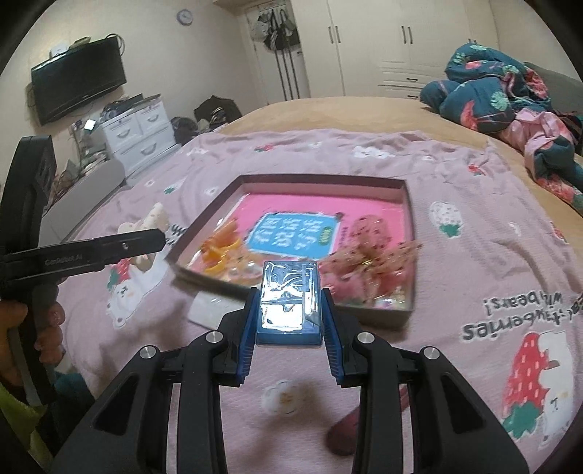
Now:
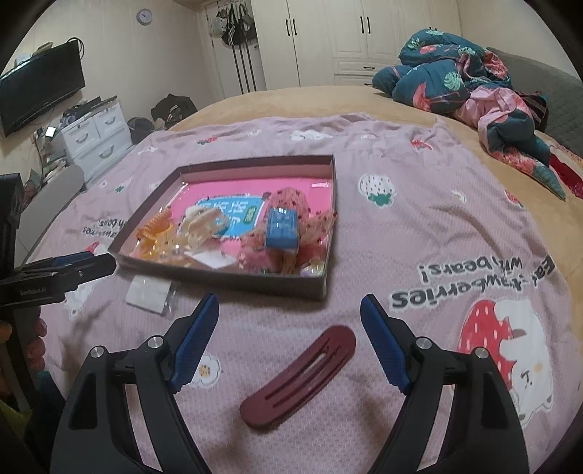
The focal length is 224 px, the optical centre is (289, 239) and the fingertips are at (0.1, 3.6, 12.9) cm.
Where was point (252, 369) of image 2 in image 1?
[337, 397]
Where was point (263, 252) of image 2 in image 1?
[350, 282]
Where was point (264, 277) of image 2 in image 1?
[352, 307]
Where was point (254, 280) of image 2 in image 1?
[340, 309]
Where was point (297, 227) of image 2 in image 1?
[379, 255]
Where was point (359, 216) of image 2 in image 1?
[432, 247]
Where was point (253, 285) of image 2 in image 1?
[337, 313]
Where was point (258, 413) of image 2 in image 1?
[345, 440]
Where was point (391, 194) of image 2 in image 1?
[459, 225]
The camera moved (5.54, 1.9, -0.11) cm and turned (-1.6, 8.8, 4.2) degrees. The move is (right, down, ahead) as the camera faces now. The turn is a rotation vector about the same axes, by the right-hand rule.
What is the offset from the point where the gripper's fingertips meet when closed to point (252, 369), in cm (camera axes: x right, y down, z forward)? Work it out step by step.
In image 1: (337, 397)
Lens distortion: too large to triangulate
Depth by eye ≈ 15.9 cm
Right of the camera ≈ -3.0 cm
Down from the camera ≈ 10.6 cm
Offset = (right, down, depth) - fingertips = (-3.0, 10.6, 15.9) - (0.1, 3.6, 12.9) = (-3.1, 7.0, 3.0) cm
Would closing now pinch that exact spot? no
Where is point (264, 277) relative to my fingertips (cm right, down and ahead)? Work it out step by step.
In image 1: (352, 307)
Lens distortion: too large to triangulate
Depth by eye ≈ 19.0 cm
Right of the camera = (x - centre x) * depth / focal length = (264 - 289) * 19.0 / 224 = -2.1 cm
Down from the camera = (y - centre y) * depth / focal length = (277 - 239) * 19.0 / 224 = 3.2 cm
Offset = (right, down, depth) - fingertips = (-2.1, 3.2, 19.0) - (0.1, 3.6, 12.9) = (-2.2, -0.4, 6.1) cm
Would closing now pinch that exact spot? no
